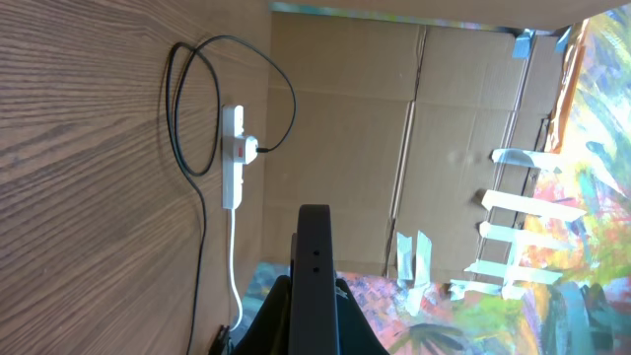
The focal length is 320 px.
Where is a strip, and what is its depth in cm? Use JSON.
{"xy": [537, 207], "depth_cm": 100.6}
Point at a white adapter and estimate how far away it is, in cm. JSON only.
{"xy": [240, 147], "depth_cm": 59.4}
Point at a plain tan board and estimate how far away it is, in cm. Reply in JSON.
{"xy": [342, 55], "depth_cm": 92.2}
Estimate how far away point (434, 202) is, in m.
1.025
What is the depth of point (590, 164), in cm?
96.0
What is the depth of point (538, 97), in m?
0.916
